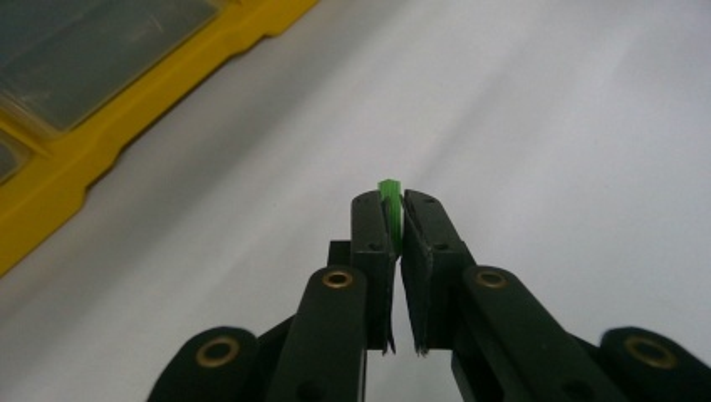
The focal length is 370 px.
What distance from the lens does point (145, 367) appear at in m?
0.144

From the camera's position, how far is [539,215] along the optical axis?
164 mm

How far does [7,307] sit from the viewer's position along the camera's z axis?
6.19 inches

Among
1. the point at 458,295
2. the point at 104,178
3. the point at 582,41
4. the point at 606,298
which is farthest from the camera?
the point at 582,41

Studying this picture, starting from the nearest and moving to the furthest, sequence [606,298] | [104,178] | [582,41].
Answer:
[606,298]
[104,178]
[582,41]

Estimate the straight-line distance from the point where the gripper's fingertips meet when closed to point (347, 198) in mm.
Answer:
61

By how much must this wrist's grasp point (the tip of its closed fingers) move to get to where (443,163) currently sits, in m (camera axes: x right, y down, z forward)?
(0.033, -0.026, 0.065)

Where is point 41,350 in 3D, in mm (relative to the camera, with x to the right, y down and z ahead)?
(-130, 62, 149)

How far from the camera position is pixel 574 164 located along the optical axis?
174 mm

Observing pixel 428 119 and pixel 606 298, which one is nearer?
pixel 606 298

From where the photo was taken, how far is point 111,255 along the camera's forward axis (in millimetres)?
165

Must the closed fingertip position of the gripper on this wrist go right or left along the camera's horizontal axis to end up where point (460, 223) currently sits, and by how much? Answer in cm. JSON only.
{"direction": "right", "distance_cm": 3.7}

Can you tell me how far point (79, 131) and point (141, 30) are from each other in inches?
2.15

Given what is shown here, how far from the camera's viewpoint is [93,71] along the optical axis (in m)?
0.161

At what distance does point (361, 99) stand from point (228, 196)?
8.6 cm

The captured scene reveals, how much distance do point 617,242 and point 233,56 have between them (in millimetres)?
221

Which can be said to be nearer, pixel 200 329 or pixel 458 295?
pixel 458 295

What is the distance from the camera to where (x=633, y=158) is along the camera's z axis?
17.4cm

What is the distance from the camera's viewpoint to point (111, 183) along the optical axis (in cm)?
18.2

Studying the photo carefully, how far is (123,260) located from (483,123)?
0.610 feet

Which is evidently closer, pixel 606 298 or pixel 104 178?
pixel 606 298

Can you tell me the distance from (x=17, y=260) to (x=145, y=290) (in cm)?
6.2

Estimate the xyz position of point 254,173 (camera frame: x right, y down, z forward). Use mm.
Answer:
(-51, -14, 181)

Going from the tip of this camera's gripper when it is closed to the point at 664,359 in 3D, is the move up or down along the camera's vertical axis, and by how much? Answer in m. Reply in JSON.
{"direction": "down", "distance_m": 0.017}

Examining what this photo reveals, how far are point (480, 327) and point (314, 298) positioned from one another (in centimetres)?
3.0

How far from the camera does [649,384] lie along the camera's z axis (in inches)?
2.00

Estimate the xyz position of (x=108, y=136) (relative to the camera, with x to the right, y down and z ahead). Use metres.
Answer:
(-0.117, -0.031, 0.170)
